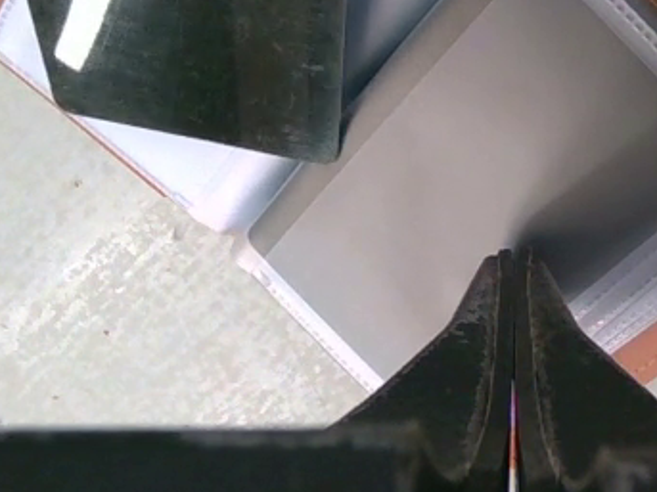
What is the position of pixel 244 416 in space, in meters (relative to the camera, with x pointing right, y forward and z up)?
(-0.020, 0.228, -0.044)

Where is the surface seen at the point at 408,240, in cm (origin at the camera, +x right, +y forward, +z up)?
(1.6, 15.8, 0.1)

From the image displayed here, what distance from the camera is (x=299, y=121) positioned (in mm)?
149

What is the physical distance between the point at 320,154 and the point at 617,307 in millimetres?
61

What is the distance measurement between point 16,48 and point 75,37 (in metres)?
0.037

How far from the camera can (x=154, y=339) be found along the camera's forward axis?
0.744 feet

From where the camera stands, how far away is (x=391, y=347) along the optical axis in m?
0.171

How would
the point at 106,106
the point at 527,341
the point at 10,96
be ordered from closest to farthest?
the point at 527,341
the point at 106,106
the point at 10,96

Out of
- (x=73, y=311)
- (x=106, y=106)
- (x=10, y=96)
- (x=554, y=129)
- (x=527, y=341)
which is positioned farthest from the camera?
(x=73, y=311)

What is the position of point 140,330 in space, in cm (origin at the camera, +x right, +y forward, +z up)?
(-4.5, 22.7, -2.1)

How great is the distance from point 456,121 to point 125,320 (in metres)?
0.118

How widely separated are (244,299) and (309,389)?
0.092 ft

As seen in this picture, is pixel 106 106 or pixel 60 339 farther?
pixel 60 339

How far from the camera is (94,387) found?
24.5 cm

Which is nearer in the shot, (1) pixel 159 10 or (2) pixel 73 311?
(1) pixel 159 10

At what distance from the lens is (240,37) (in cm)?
14.1

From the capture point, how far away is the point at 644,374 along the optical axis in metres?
0.167

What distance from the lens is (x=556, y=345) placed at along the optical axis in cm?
9.8

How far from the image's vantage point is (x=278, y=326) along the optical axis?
0.683ft

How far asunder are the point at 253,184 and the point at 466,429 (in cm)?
10.4

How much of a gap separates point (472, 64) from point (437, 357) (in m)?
0.060

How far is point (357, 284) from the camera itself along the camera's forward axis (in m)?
0.168

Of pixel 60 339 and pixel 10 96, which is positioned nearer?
pixel 10 96
